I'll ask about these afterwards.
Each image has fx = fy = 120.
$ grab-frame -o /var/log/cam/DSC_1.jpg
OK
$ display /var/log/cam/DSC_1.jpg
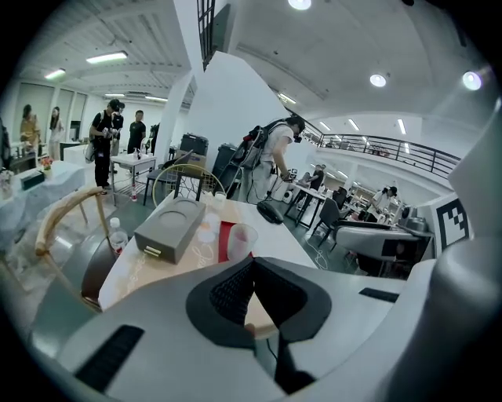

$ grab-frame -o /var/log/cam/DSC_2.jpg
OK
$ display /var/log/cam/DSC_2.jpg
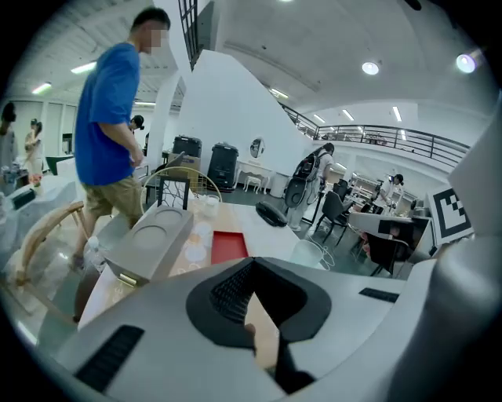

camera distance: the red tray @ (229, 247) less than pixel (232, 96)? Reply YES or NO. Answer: YES
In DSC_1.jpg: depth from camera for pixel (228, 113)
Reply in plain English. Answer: Pixel (228, 113) is at a depth of 2.53 meters.
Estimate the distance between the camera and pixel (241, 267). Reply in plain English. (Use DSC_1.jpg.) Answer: Pixel (241, 267) is at a depth of 0.09 meters.
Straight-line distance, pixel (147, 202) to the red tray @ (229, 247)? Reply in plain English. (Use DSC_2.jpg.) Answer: The direct distance between pixel (147, 202) and the red tray @ (229, 247) works out to 1.85 meters.
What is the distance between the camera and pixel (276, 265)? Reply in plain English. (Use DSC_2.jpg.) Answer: The range from the camera to pixel (276, 265) is 0.09 meters.
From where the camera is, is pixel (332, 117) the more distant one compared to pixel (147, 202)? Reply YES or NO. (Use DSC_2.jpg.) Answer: YES
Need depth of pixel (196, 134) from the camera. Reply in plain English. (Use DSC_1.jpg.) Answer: The photo places pixel (196, 134) at a depth of 2.46 meters.
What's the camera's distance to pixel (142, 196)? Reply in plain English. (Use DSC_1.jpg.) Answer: The range from the camera to pixel (142, 196) is 1.40 meters.
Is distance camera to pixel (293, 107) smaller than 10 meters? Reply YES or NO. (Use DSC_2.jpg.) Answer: YES
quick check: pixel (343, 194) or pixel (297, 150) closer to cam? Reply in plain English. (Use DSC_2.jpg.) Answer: Looking at pixel (343, 194) and pixel (297, 150), what sits nearer the lens is pixel (343, 194).
